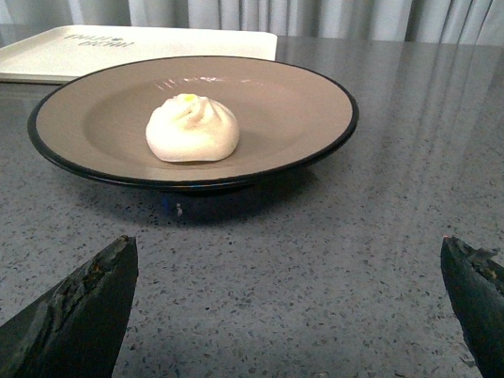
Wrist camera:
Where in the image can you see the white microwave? No white microwave in view
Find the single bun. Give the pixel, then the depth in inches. (191, 128), 9 in
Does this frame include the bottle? No
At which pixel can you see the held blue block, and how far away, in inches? Not visible
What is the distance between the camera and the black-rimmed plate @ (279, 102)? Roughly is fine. About 12 in
